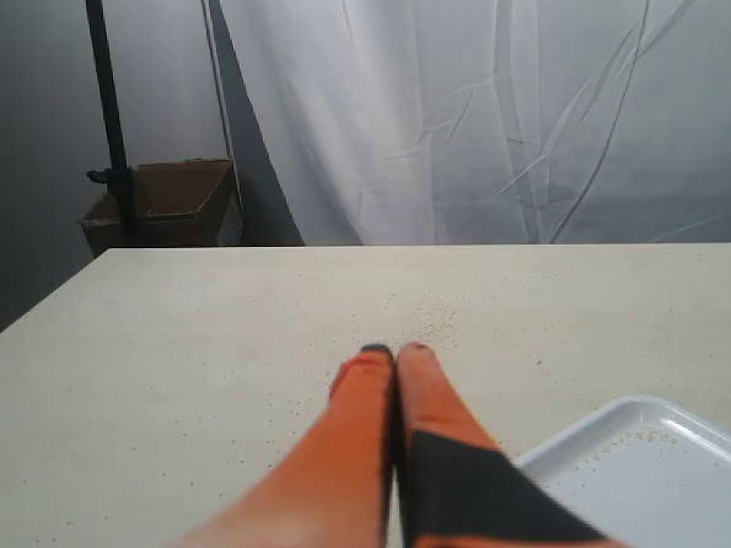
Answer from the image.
Question: What is the remaining forward travel for the fingers to reach the tray at pixel [664, 468]? Tell me briefly.
Answer: The tray at pixel [664, 468]: 208 mm.

Question: Give the lateral move that would center the gripper on the tray at pixel [664, 468]. Tell me briefly.
Answer: From here, 172 mm to the right.

Question: Using the camera on my hand, how far up or down is the tray at pixel [664, 468] from where I point? Tell me briefly.
Answer: That's 208 mm down, gripper frame.

